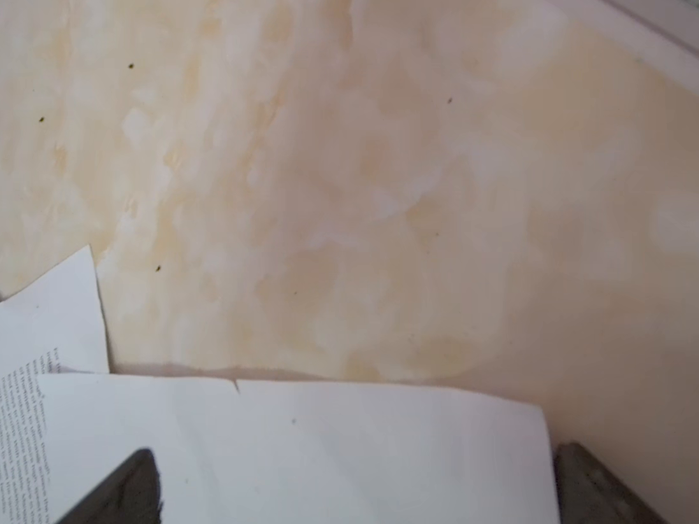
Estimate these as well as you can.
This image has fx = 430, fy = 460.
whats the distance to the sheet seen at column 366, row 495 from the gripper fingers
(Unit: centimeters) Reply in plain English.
The gap from the gripper tips to the sheet seen at column 366, row 495 is around 2.5 cm.
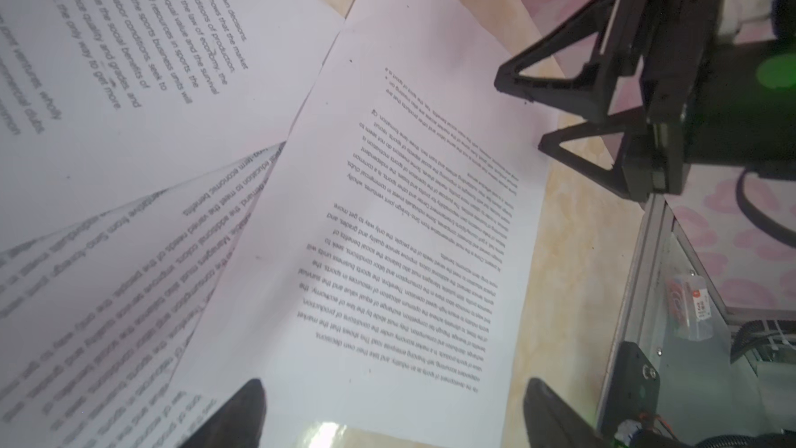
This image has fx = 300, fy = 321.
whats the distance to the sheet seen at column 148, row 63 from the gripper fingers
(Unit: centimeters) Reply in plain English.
The gap from the gripper tips to the sheet seen at column 148, row 63 is around 16.6 cm.
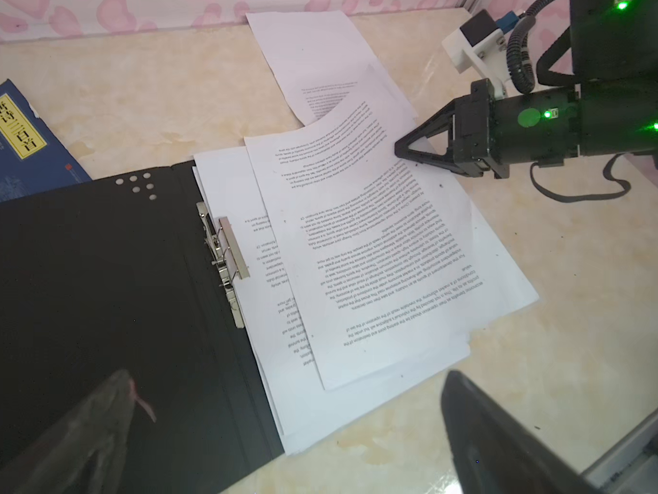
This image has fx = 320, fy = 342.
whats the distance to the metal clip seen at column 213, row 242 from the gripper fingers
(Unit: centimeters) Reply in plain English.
The gap from the gripper tips to the metal clip seen at column 213, row 242 is around 27.3 cm.
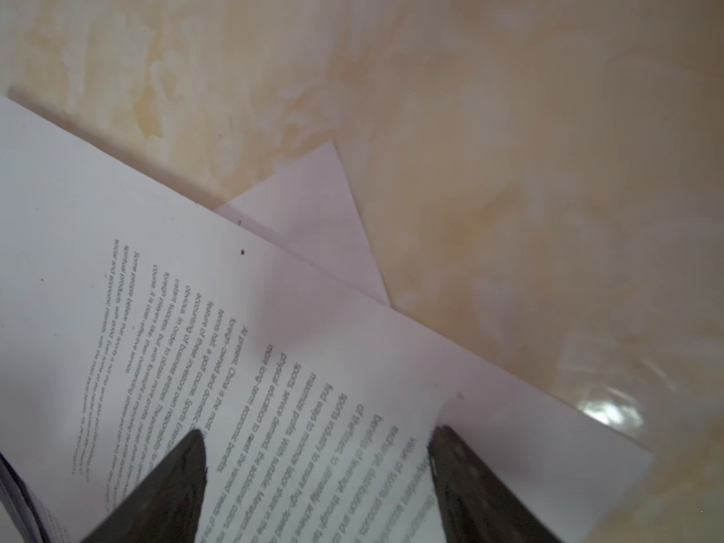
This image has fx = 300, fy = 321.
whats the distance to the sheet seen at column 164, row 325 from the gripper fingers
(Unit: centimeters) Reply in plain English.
The gap from the gripper tips to the sheet seen at column 164, row 325 is around 7.9 cm.
